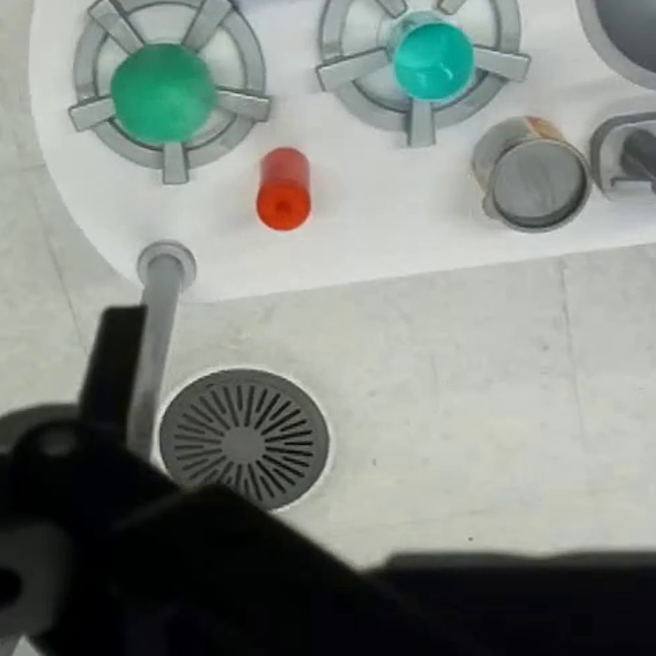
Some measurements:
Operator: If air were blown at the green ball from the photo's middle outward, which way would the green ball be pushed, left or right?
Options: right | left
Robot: left
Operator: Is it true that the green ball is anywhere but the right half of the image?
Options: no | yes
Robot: yes
